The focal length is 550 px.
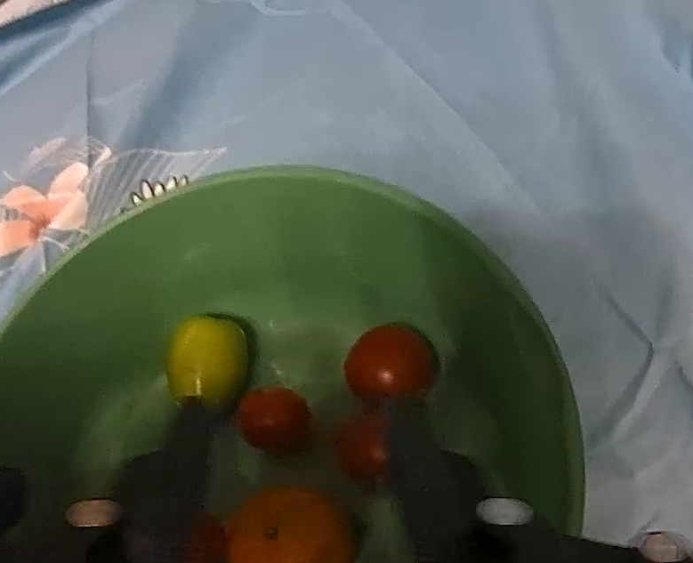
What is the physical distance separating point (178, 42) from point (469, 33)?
20.5cm

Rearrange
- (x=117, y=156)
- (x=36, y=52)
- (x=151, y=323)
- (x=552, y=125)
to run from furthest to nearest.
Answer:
(x=36, y=52) > (x=117, y=156) > (x=552, y=125) > (x=151, y=323)

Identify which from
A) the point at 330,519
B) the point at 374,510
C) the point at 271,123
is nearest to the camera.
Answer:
the point at 330,519

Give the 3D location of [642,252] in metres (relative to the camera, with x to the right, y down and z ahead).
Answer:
(0.124, -0.011, 0.206)

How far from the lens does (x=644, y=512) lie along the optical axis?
159mm

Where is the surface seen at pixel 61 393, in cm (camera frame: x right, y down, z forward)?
(-11.8, 4.8, 20.5)

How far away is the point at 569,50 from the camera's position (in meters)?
0.293

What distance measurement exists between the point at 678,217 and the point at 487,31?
0.183 meters

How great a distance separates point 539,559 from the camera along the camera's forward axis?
0.069m

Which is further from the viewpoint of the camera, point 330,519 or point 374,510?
point 374,510

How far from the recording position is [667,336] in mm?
184

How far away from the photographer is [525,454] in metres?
0.145

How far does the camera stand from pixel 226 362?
21.1 centimetres

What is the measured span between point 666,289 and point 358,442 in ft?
0.440

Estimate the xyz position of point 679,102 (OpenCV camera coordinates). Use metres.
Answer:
(0.194, -0.101, 0.263)

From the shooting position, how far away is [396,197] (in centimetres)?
16.2

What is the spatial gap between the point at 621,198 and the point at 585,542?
0.187 m

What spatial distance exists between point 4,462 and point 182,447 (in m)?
0.134

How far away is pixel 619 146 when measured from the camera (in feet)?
0.791

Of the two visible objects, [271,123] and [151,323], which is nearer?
[151,323]

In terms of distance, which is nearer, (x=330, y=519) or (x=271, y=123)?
(x=330, y=519)

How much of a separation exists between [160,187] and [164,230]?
12.4cm

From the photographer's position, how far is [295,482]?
0.199 m
